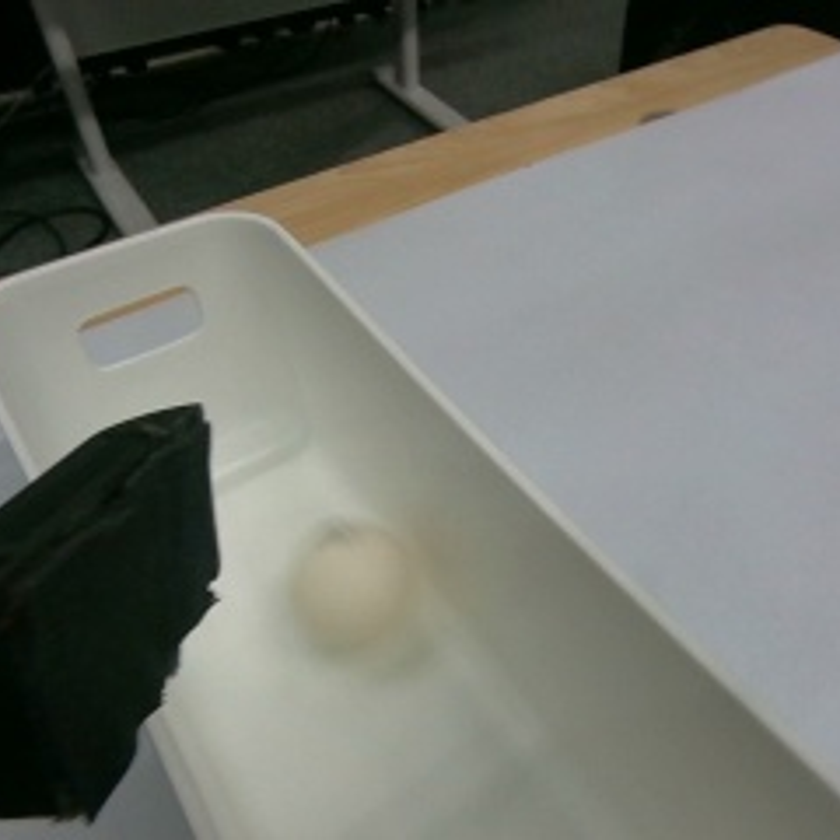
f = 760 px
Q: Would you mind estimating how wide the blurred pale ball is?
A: 0.041 m
